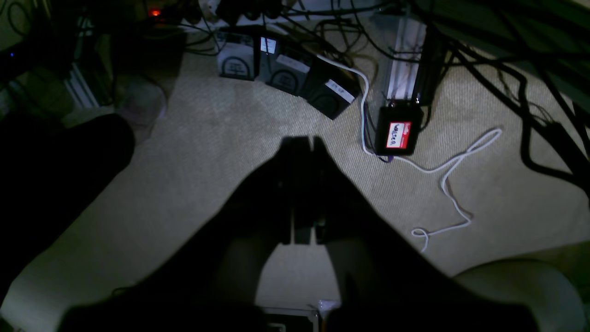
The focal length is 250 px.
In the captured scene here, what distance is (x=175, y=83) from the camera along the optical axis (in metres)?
0.610

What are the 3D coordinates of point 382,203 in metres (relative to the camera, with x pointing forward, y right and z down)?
(0.802, 0.265, 0.110)

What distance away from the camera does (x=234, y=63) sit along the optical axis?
0.530m

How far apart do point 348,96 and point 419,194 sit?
16.34 inches

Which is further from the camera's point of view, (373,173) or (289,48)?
(373,173)

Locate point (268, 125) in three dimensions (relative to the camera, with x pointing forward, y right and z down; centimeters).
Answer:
(66.1, -8.2, -11.3)

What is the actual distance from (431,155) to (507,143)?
0.605 feet

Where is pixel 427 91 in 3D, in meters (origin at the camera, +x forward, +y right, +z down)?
(0.496, 0.254, -0.154)

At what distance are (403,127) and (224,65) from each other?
0.407 metres

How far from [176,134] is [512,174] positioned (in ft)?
3.113

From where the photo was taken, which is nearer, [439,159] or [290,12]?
[290,12]

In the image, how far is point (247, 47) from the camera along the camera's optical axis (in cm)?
50.6

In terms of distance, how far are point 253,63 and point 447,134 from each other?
20.31 inches

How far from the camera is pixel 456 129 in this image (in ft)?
2.094

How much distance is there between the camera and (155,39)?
54.9 cm

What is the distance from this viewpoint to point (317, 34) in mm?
507

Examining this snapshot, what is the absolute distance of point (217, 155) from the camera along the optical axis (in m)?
0.731

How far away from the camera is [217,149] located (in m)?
0.720

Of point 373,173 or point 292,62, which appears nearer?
point 292,62

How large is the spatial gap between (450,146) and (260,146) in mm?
514

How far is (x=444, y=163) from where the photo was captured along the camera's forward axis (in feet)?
2.306
